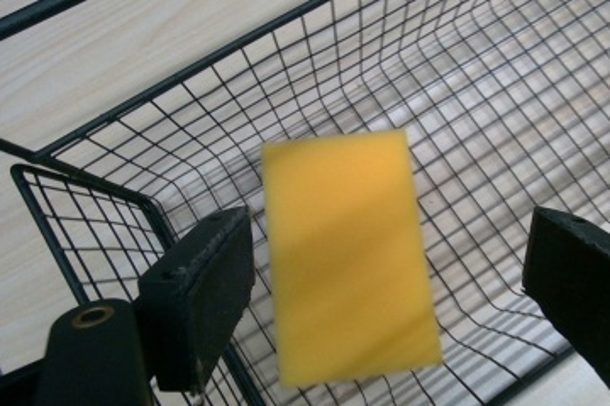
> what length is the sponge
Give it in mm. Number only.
105
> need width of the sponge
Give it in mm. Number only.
66
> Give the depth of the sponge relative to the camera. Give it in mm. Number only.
160
